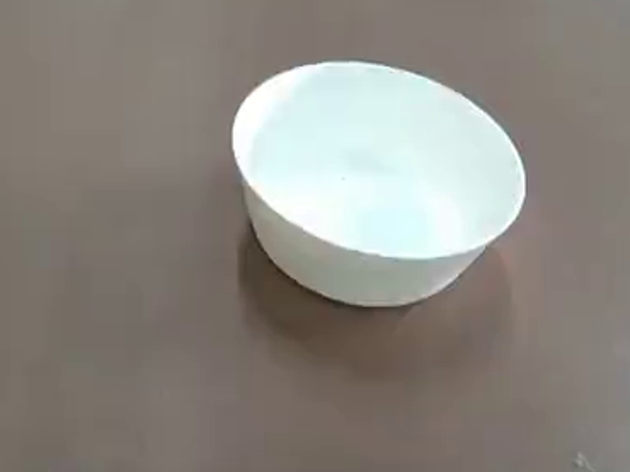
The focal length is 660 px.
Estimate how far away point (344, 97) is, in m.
0.31
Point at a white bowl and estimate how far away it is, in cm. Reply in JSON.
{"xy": [380, 181], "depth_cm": 31.9}
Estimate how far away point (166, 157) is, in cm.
31.1
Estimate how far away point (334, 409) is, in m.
0.24
